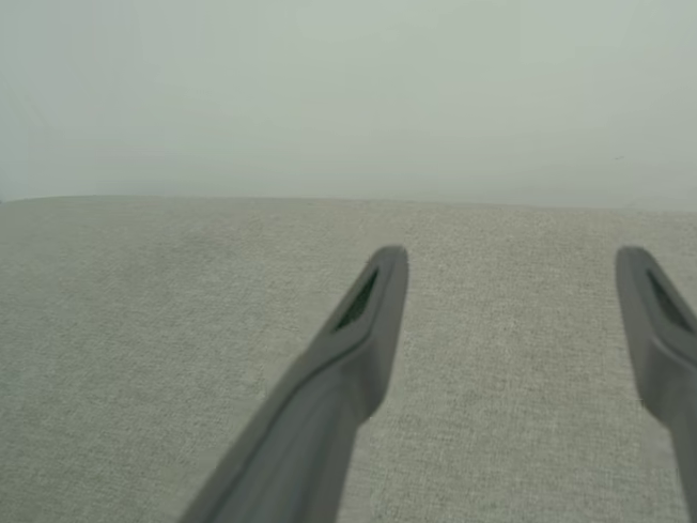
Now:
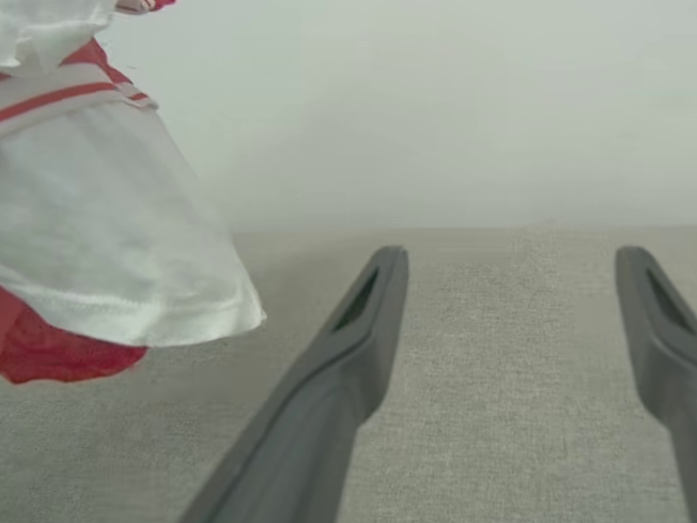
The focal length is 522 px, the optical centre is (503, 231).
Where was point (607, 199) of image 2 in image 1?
[695, 185]
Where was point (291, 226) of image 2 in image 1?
[376, 197]
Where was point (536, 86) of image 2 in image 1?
[630, 65]
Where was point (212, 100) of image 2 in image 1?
[310, 70]
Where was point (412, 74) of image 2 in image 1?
[505, 50]
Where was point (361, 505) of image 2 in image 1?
[471, 461]
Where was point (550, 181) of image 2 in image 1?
[636, 164]
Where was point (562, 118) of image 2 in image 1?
[655, 99]
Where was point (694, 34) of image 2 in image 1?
out of view
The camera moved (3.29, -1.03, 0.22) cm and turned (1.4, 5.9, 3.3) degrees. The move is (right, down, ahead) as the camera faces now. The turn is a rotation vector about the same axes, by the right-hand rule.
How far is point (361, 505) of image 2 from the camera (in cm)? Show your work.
Same point in image 1: (471, 461)
Lens distortion: small
Without the rotation = (471, 461) rotated by (-1.4, -5.9, -3.3) degrees = (430, 482)
Shift in x = 430 − 361 = 69 px
Pixels from centre = 430 − 503 = -73 px
Depth = (focal length × move right − pixels from centre × move ahead) / shift = (522 × 3.29 − (-73) × 0.22) / 69 = (1717.38 − (-16.06)) / 69 = 1733.44 / 69 = 25.1 cm
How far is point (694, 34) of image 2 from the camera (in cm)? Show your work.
Same point in image 1: out of view, so can't triangulate
Depth by eye ≈ 54.2 cm
